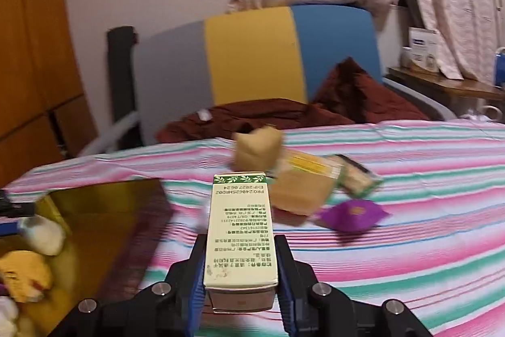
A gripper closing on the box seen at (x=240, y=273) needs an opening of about 2.9 centimeters.
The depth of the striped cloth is 19.0 centimeters.
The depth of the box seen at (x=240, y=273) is 9.3 centimeters.
